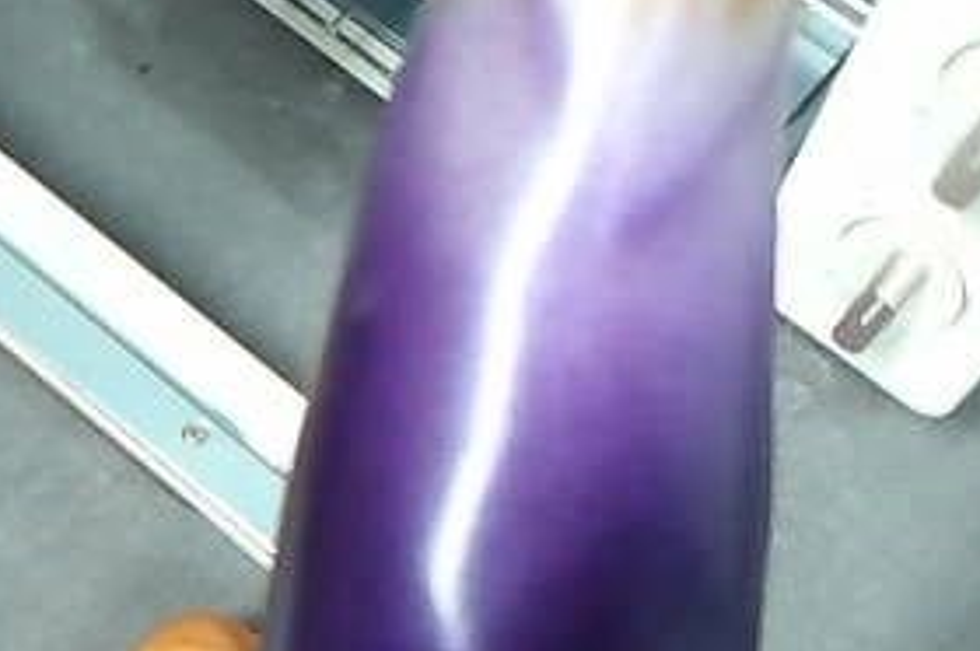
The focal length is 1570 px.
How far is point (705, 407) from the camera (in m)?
0.096
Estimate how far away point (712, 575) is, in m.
0.098
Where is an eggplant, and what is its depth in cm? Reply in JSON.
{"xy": [519, 554], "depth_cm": 9.2}
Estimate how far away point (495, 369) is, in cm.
9.2
